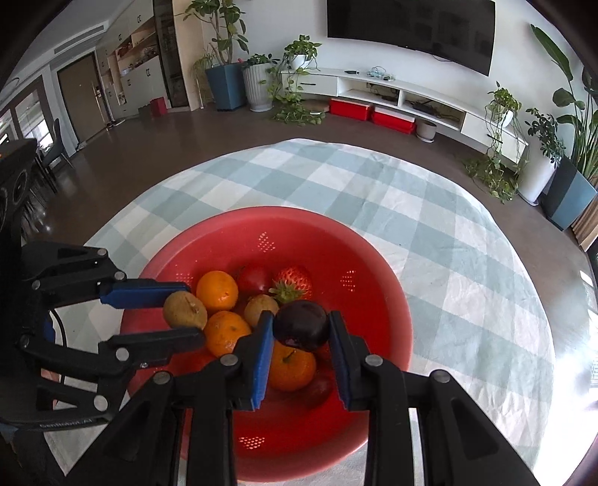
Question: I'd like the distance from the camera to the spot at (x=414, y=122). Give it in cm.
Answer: About 143.9 cm.

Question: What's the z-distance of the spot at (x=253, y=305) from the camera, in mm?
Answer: About 169 mm.

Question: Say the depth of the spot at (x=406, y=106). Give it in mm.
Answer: About 1330 mm.

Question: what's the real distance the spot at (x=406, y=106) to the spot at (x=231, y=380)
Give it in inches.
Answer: About 76.6 in.

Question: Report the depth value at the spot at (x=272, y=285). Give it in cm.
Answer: About 18.5 cm.

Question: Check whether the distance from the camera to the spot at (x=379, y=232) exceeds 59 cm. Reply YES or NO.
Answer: NO.

